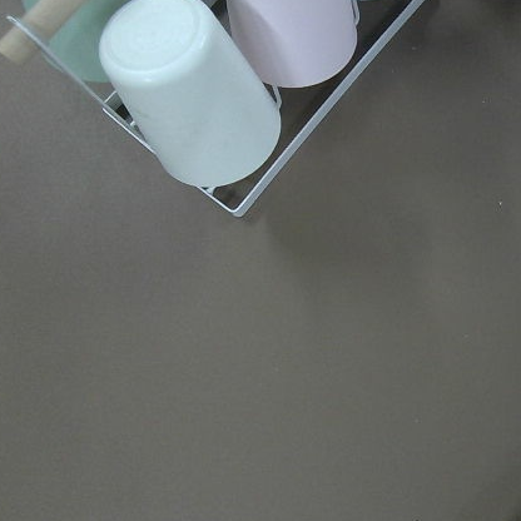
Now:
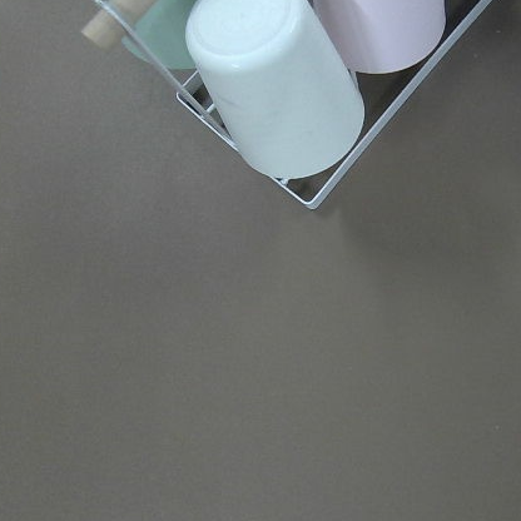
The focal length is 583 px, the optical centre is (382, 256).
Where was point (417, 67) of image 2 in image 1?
[335, 81]
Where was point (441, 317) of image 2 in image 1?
[362, 318]
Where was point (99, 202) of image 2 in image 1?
[25, 212]
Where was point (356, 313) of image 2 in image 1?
[281, 316]
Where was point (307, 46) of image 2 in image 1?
[217, 62]
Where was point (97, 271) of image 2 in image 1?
[22, 280]
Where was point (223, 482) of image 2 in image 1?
[151, 485]
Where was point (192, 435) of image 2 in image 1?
[119, 439]
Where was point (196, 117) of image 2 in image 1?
[123, 128]
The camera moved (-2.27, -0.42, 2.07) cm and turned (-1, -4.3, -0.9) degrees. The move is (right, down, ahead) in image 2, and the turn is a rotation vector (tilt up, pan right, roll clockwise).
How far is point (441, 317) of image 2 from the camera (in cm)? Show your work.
Same point in image 1: (362, 318)
Lens distortion: small
Without the rotation = (362, 318) rotated by (1, 4.3, 0.9) degrees = (405, 308)
Disparity in x = 405 - 441 = -36 px
Pixels from centre = 405 - 382 = 23 px
Depth = (focal length · move right - pixels from centre · move ahead) / disparity = (583 · (-2.27) - 23 · 2.07) / (-36) = (-1323.41 - 47.61) / (-36) = -1371.02 / (-36) = 38.1 cm
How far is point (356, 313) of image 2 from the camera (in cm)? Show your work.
Same point in image 1: (281, 316)
Lens distortion: small
Without the rotation = (281, 316) rotated by (1, 4.3, 0.9) degrees = (325, 304)
Disparity in x = 325 - 356 = -31 px
Pixels from centre = 325 - 382 = -57 px
Depth = (focal length · move right - pixels from centre · move ahead) / disparity = (583 · (-2.27) - (-57) · 2.07) / (-31) = (-1323.41 - (-117.99)) / (-31) = -1205.42 / (-31) = 38.9 cm
